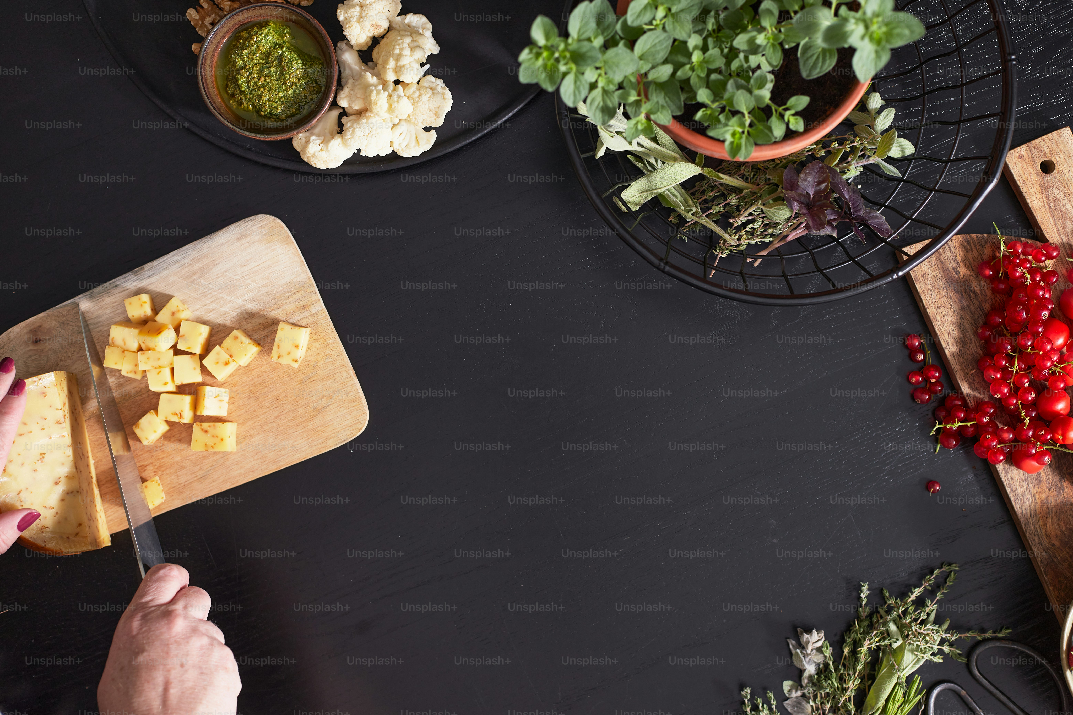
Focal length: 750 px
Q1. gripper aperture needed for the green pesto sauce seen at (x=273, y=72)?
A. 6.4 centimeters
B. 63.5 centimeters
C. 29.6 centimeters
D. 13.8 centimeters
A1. A

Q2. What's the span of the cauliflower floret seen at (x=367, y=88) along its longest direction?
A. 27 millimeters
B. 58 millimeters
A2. B

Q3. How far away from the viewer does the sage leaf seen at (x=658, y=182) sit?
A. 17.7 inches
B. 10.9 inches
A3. A

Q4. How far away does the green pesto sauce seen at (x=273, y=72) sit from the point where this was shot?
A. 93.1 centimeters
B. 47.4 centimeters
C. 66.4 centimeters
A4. B

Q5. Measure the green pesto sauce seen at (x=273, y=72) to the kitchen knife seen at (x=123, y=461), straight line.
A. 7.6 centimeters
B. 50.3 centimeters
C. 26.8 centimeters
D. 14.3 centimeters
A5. C

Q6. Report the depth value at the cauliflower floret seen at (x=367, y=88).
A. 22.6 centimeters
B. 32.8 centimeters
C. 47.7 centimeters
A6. C

